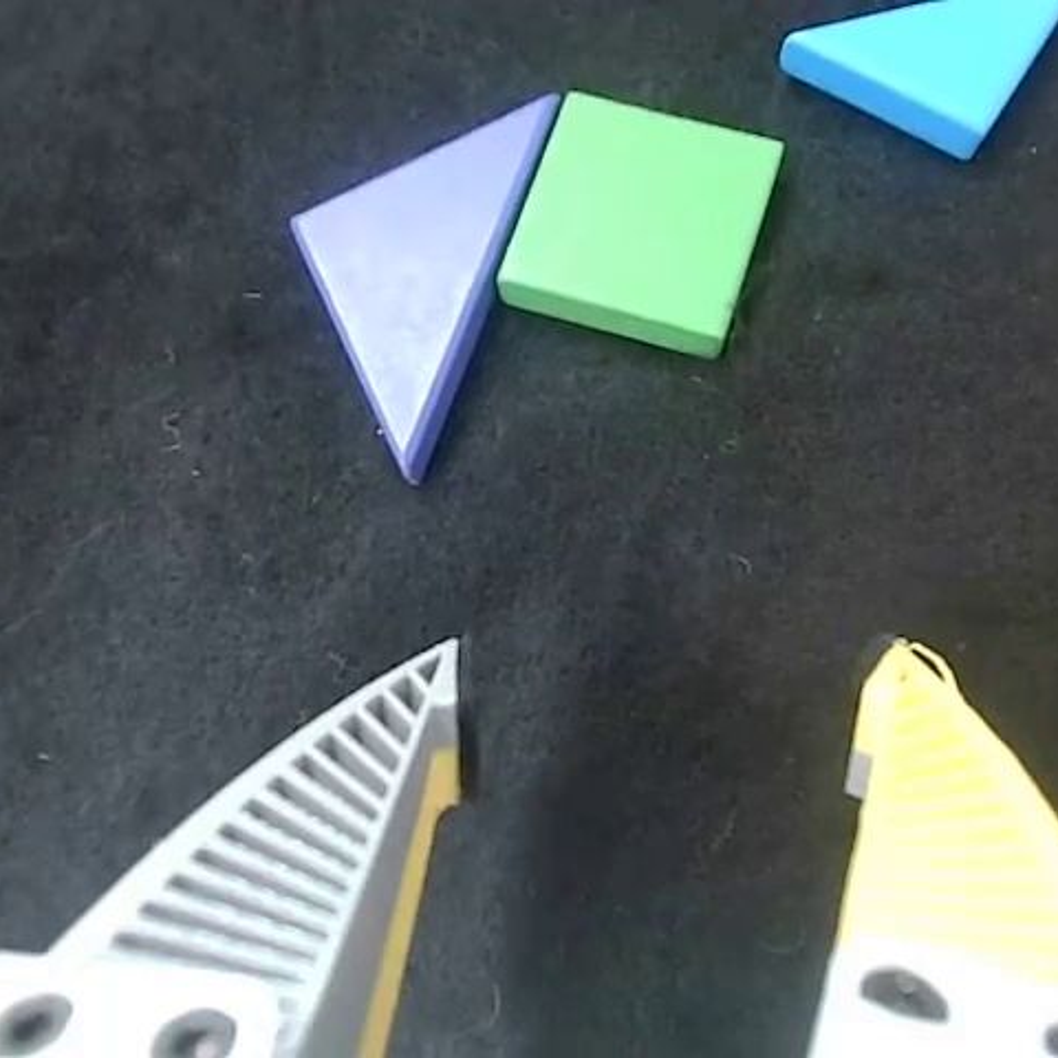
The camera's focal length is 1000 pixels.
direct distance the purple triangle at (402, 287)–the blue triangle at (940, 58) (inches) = 4
